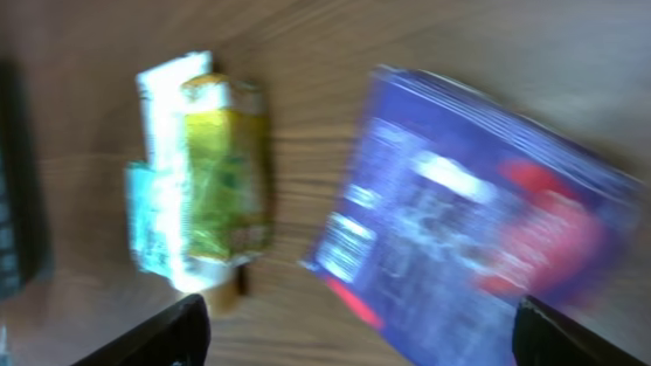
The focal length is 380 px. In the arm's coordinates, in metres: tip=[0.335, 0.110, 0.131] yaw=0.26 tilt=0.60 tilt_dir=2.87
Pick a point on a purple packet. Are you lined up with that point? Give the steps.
Purple packet: pixel (483, 218)
Where the gripper would land if lowered straight down: (455, 236)
Gap right in the image ≈ 0.011 m
Gap up in the image ≈ 0.010 m
Image right, in the arm's axes = (cos(yaw), sin(yaw)) = (cos(0.26), sin(0.26)) = (0.966, 0.257)
Image up, in the arm's axes = (-sin(yaw), cos(yaw)) = (-0.257, 0.966)
Move = gap right * image right + gap up * image up = 0.011 * (0.966, 0.257) + 0.010 * (-0.257, 0.966) = (0.008, 0.012) m
New position = tip + move = (0.335, 0.110) + (0.008, 0.012) = (0.343, 0.122) m
Length of the move = sqrt(0.008^2 + 0.012^2) = 0.014 m
Lined up (within 0.02 m)? 0.014 < 0.02, so yes
